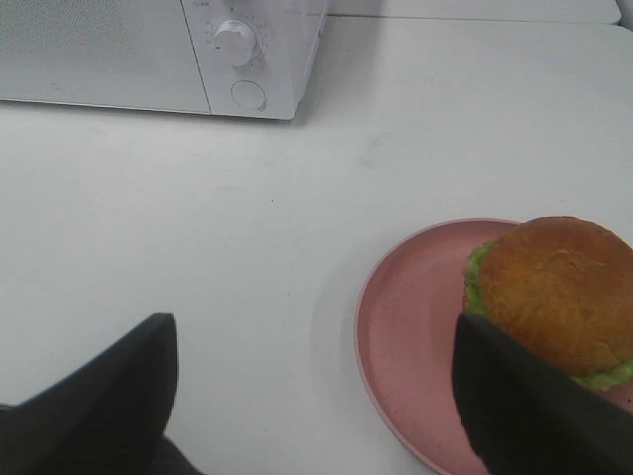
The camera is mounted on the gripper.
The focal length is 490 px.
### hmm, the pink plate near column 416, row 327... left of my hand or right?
right

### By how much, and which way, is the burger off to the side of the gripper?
12.8cm to the right

